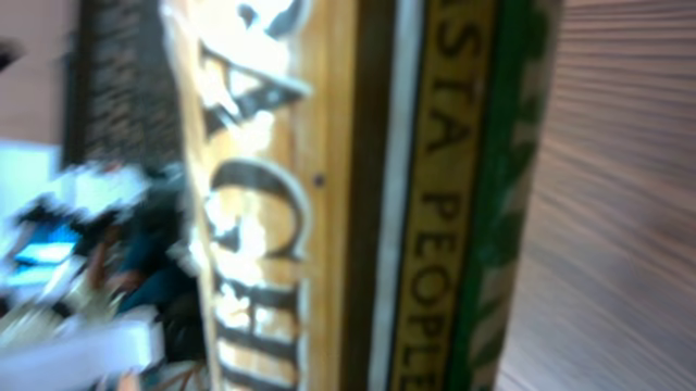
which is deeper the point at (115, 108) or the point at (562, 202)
The point at (115, 108).
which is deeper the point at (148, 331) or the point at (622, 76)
The point at (148, 331).
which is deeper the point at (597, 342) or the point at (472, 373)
The point at (597, 342).
